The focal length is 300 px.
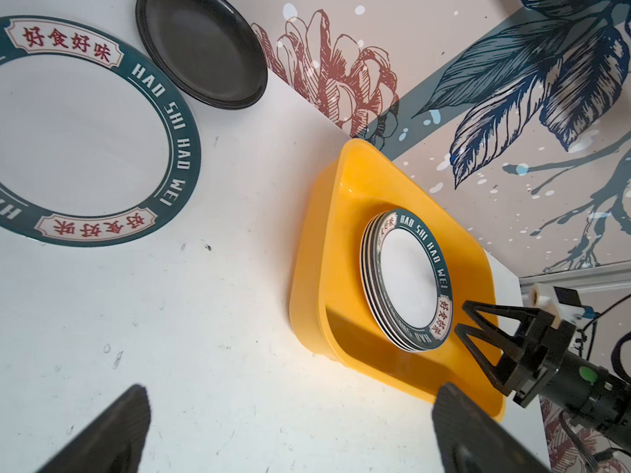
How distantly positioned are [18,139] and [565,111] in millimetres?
624

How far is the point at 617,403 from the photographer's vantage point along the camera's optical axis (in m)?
0.329

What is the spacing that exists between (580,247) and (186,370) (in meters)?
0.820

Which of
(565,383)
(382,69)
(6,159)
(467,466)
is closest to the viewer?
(467,466)

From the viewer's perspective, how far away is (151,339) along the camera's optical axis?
0.762 feet

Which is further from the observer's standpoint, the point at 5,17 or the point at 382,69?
the point at 382,69

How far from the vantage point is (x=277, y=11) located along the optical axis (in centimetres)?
36.1

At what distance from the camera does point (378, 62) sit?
40.7 centimetres

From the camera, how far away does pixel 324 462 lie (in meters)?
0.312

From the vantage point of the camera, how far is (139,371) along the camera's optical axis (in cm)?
22.2

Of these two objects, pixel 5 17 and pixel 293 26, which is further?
pixel 293 26

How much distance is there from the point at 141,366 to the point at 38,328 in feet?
0.234

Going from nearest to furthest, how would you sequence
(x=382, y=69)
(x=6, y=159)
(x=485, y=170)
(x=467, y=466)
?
(x=467, y=466) → (x=6, y=159) → (x=382, y=69) → (x=485, y=170)

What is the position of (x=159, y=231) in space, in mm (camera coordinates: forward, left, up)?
(256, 138, 4)

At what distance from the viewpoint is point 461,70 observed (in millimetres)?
410

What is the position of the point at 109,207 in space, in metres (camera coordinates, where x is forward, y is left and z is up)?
(0.230, 0.167, 0.022)

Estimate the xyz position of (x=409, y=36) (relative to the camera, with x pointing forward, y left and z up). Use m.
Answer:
(0.377, -0.115, 0.232)

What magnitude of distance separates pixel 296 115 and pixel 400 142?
19.7 cm

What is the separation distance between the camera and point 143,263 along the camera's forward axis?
0.792 feet

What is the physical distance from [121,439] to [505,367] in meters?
0.448

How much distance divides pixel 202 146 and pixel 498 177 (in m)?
0.514

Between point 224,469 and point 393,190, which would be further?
point 393,190

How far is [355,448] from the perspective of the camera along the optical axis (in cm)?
34.3
